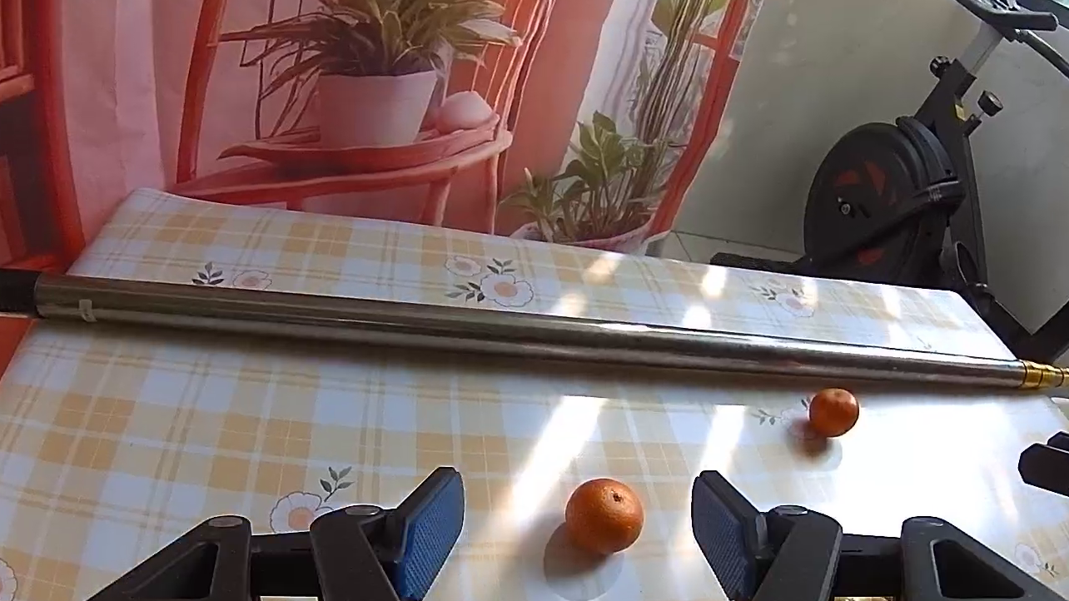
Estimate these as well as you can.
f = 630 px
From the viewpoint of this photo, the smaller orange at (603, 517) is 282 millimeters away.
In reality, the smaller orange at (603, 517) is 37 millimeters wide.
